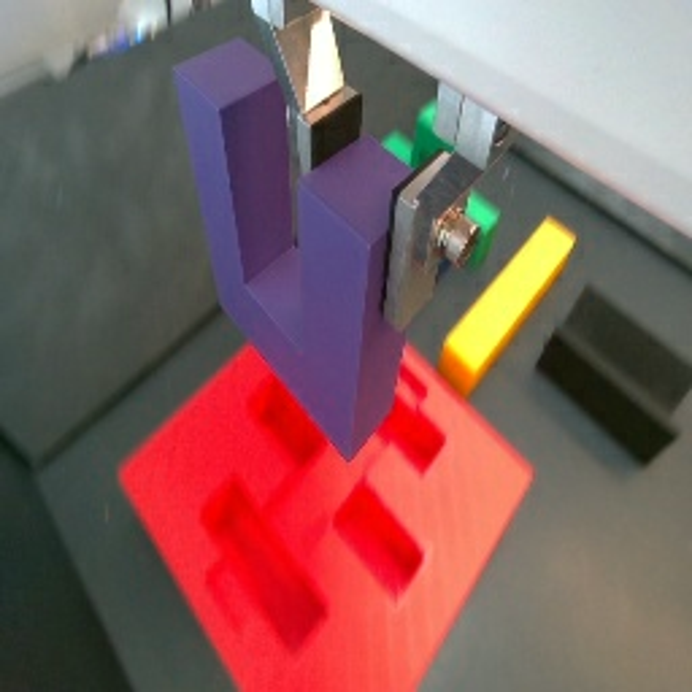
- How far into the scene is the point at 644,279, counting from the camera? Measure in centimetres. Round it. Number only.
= 50
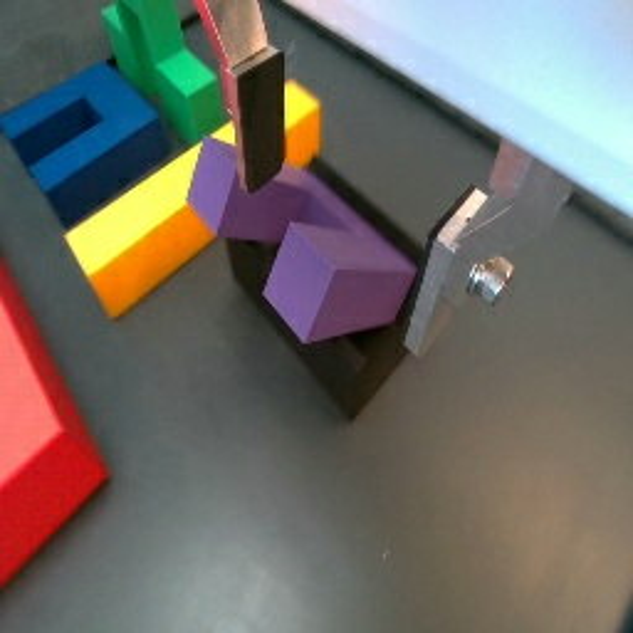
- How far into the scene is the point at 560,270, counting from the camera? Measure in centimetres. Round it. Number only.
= 28
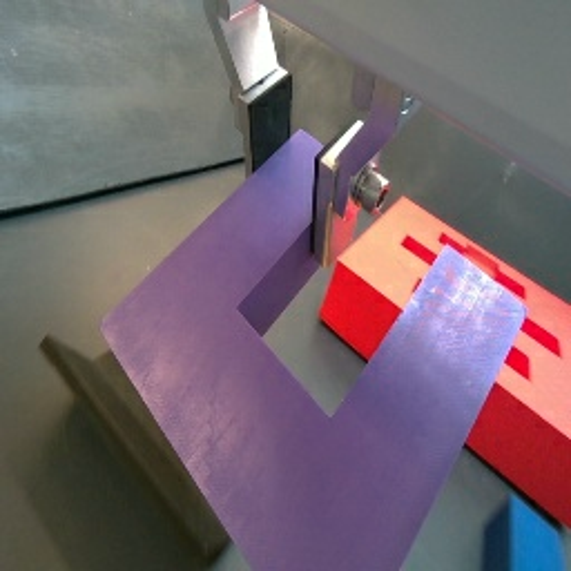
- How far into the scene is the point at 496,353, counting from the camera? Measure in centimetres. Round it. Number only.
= 15
